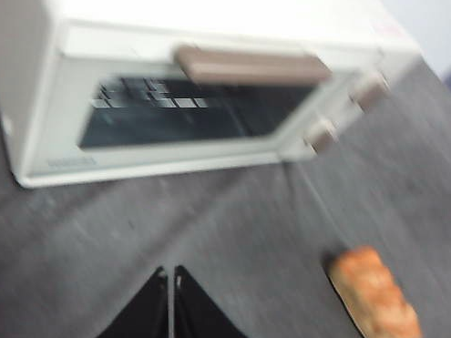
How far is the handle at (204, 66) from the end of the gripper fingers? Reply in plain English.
The handle at (204, 66) sits 16.8 cm from the gripper's fingertips.
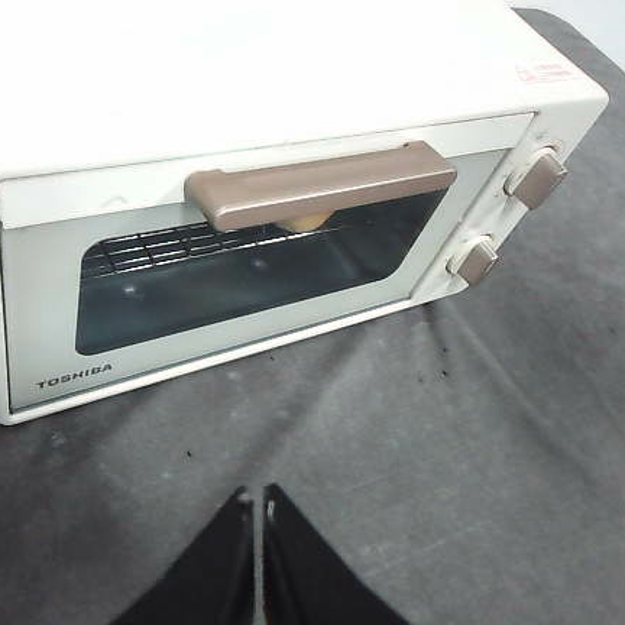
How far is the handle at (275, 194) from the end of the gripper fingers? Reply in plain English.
The handle at (275, 194) sits 16.6 cm from the gripper's fingertips.
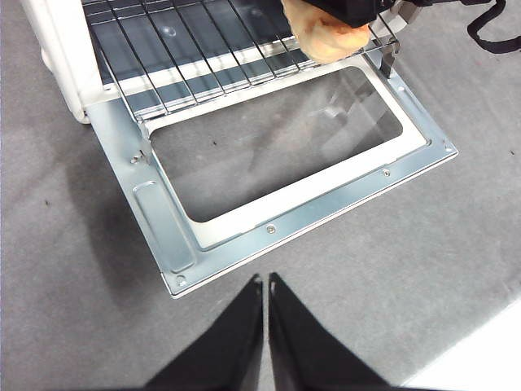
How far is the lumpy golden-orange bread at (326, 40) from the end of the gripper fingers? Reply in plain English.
The lumpy golden-orange bread at (326, 40) sits 21.2 cm from the gripper's fingertips.
